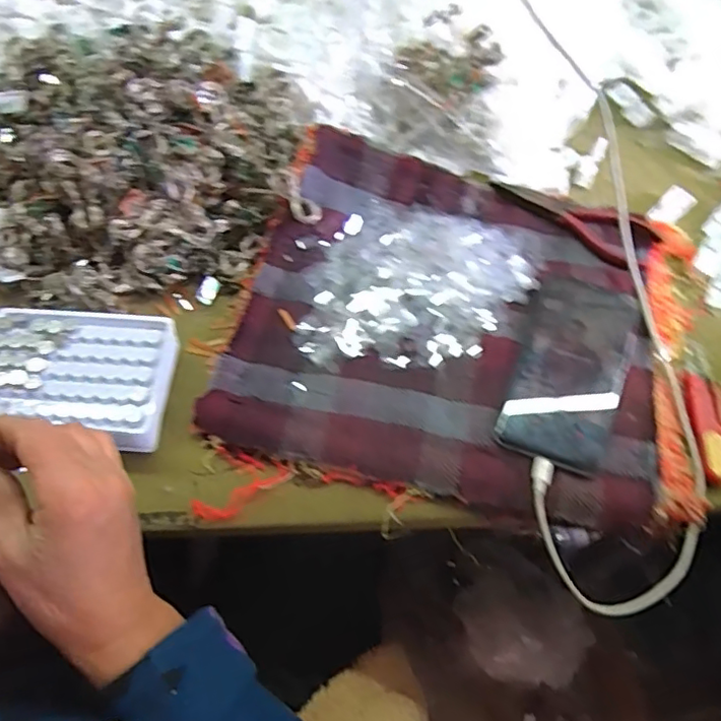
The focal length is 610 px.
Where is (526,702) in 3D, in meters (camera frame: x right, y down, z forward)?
(0.277, 0.572, 1.000)

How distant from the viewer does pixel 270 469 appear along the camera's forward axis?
41.9 centimetres

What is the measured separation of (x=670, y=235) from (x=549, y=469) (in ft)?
0.857

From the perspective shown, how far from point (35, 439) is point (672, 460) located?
1.302ft

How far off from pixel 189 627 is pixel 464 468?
200mm

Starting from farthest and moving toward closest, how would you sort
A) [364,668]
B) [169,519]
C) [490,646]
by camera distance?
[490,646]
[364,668]
[169,519]

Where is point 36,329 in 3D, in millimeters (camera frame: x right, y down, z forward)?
(-232, -22, 428)

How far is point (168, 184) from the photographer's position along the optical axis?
0.466 metres

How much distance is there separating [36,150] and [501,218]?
383 millimetres

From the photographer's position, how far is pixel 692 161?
1.985 feet

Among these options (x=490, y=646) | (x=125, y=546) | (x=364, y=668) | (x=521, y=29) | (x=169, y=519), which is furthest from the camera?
(x=490, y=646)

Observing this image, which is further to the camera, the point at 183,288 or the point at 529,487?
the point at 183,288

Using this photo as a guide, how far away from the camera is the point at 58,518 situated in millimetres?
278

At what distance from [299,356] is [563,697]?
865 millimetres

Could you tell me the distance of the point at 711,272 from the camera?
0.526 m

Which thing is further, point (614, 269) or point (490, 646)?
point (490, 646)

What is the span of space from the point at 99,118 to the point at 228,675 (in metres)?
0.419

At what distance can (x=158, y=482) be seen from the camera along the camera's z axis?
409mm

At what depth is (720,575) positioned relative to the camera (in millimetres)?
878

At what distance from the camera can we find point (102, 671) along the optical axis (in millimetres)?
292

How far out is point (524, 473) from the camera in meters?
0.410

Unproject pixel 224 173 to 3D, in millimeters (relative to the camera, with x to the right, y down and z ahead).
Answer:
(-113, -155, 508)
